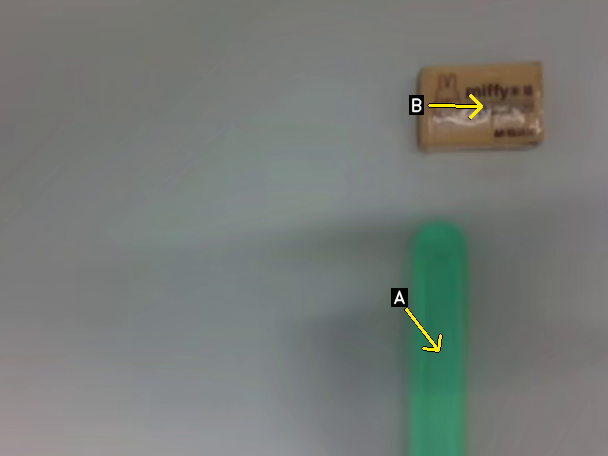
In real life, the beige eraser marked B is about 33 millimetres long.
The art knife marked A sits 182 millimetres from the camera.
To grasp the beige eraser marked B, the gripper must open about 23 millimetres.
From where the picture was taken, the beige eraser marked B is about 176 millimetres away.
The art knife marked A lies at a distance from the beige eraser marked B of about 69 millimetres.
